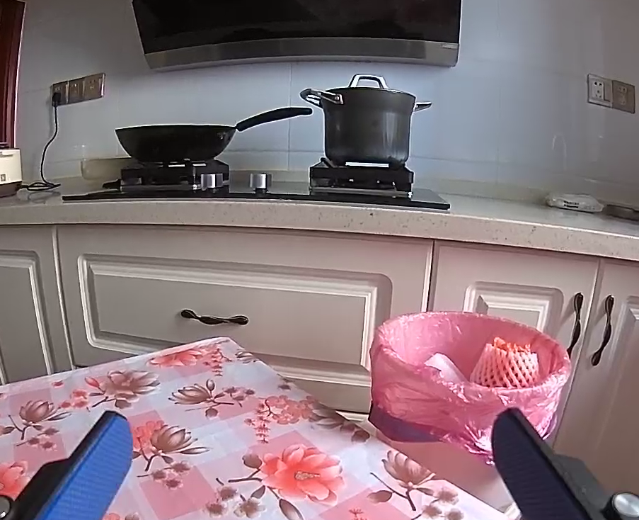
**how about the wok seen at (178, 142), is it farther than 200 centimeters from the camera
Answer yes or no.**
No

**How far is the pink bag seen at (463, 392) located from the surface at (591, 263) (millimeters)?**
425 millimeters

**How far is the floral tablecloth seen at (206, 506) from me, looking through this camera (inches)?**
12.3 inches

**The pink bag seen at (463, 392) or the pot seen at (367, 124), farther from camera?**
The pot

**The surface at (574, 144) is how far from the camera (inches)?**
43.6 inches

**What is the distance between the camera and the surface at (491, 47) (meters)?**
1.096 meters

